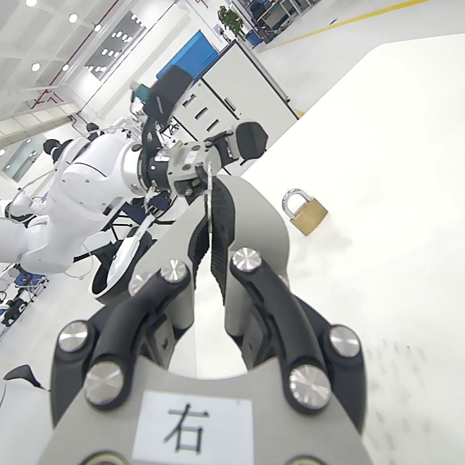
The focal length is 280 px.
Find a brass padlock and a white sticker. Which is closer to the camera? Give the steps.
Brass padlock: at (311, 212), depth ≈ 35.7 cm
White sticker: at (179, 429), depth ≈ 4.9 cm
Compare the depths: 4.9 < 35.7
Closer: white sticker
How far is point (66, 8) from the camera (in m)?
4.657
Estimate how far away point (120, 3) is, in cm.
541.5
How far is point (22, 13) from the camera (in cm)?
396.1
